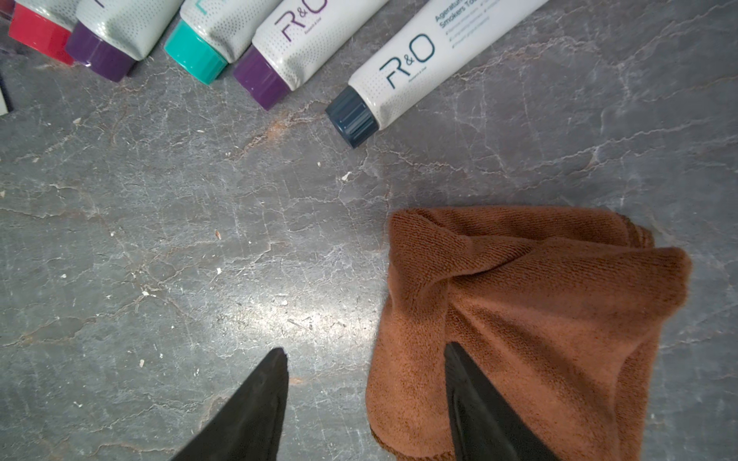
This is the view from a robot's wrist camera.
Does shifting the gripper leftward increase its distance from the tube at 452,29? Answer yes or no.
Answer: Yes.
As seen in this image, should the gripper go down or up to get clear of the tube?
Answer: Down.
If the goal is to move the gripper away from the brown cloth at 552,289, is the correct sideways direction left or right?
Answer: Left.
